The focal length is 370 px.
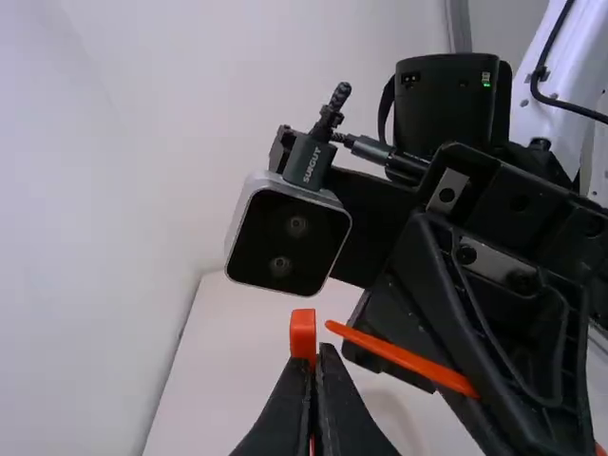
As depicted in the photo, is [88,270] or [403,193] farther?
[88,270]

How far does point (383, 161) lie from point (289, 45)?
0.751 metres

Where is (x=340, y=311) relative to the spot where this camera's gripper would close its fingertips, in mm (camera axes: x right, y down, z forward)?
(55, 122, 634)

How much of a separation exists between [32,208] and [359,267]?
0.558 m

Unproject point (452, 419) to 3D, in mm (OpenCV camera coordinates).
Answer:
(179, 239, 468)

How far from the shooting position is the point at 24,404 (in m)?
0.425

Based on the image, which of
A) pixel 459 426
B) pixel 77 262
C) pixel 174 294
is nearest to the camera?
pixel 459 426

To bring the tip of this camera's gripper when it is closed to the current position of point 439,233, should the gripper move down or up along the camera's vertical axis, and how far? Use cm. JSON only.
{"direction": "up", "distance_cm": 3.4}

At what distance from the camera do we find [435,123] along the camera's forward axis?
197 millimetres

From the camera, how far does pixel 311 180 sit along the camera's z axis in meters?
0.144

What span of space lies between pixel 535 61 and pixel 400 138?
153mm

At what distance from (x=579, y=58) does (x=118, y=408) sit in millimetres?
697

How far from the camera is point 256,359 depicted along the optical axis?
26.51 inches

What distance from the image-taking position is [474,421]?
0.083 metres

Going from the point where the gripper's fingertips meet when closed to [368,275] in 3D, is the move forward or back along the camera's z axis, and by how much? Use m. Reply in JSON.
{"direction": "forward", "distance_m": 0.070}

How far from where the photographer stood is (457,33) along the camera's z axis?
812mm

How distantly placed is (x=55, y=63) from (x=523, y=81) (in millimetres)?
793

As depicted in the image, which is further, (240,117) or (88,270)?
(240,117)

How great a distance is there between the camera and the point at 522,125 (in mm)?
259

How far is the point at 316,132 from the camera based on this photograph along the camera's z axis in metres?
0.140

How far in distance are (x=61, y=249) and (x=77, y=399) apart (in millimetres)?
218

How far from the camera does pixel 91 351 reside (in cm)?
55.0

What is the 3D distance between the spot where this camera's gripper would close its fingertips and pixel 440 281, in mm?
45

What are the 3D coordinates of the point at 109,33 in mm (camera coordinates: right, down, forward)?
(-435, -425, 788)

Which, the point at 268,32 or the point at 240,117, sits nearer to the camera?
the point at 268,32

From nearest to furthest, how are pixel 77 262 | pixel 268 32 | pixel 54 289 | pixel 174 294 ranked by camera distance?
pixel 54 289 < pixel 77 262 < pixel 268 32 < pixel 174 294

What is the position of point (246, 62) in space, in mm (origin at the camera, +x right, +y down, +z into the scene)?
(-148, -382, 833)
